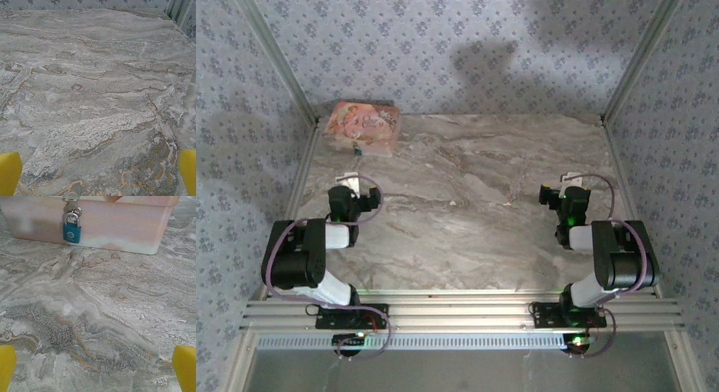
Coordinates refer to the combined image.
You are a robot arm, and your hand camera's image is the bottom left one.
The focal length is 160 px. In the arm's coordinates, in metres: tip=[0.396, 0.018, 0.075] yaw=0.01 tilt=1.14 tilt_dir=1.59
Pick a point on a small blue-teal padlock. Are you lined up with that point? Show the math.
Small blue-teal padlock: at (71, 230)
Going straight down, the gripper lands at: (94, 378)
Gap right in the image: about -0.029 m
Gap up in the image: about 0.175 m
Image right, in the arm's axes = (cos(yaw), sin(yaw)) = (cos(0.01), sin(0.01)) = (1.000, 0.010)
Image up, in the arm's axes = (-sin(yaw), cos(yaw)) = (-0.010, 1.000)
Move = gap right * image right + gap up * image up = -0.029 * (1.000, 0.010) + 0.175 * (-0.010, 1.000) = (-0.031, 0.175) m
Goal = tip + move = (0.396, 0.018) + (-0.031, 0.175) = (0.365, 0.193) m
Length of the move = sqrt((-0.031)^2 + 0.175^2) = 0.178 m
Lined up (within 0.02 m)? 0.178 >= 0.02, so no
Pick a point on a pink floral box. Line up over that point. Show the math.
Pink floral box: at (121, 224)
Going straight down, the gripper lands at: (94, 378)
Gap right in the image: about 0.038 m
Gap up in the image: about 0.171 m
Image right, in the arm's axes = (cos(yaw), sin(yaw)) = (cos(0.01), sin(0.01)) = (1.000, 0.010)
Image up, in the arm's axes = (-sin(yaw), cos(yaw)) = (-0.010, 1.000)
Move = gap right * image right + gap up * image up = 0.038 * (1.000, 0.010) + 0.171 * (-0.010, 1.000) = (0.036, 0.171) m
Goal = tip + move = (0.396, 0.018) + (0.036, 0.171) = (0.432, 0.189) m
Length of the move = sqrt(0.036^2 + 0.171^2) = 0.175 m
Lined up already (within 0.02 m)? 0.175 >= 0.02, so no
